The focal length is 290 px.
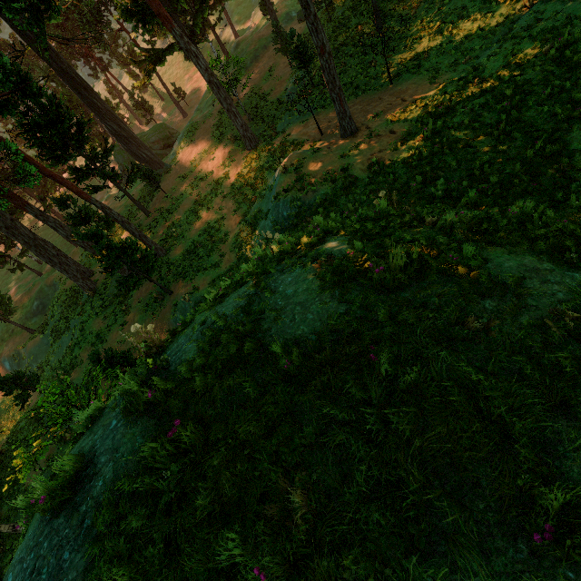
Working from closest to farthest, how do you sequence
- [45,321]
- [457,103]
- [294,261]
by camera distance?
[294,261], [457,103], [45,321]

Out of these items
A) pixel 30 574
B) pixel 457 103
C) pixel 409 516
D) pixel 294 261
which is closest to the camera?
pixel 409 516

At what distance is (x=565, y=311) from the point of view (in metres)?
2.99

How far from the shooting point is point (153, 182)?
2688 centimetres

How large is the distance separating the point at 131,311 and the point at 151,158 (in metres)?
17.6

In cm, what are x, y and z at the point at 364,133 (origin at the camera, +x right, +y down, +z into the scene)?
(366, -775, 1438)

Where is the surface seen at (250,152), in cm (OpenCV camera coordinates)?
(-330, -1123, 2372)

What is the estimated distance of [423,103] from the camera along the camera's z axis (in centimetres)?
1255

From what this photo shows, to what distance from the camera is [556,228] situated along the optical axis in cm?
464

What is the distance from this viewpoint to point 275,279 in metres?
5.55

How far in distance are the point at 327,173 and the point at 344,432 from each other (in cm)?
1298

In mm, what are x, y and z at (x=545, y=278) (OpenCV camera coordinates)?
(3191, -154, 3641)

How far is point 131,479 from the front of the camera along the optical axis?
3250 millimetres

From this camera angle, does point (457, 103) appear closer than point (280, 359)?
No

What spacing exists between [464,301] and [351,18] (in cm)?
2744

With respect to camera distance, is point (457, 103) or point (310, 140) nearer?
point (457, 103)

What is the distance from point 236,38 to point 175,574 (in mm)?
62086

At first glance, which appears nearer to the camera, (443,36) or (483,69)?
(483,69)

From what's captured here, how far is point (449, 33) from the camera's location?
48.6 ft

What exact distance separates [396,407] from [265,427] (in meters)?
1.29

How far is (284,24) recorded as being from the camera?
33594 mm

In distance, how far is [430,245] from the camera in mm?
4516

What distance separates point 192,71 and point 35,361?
2200 inches
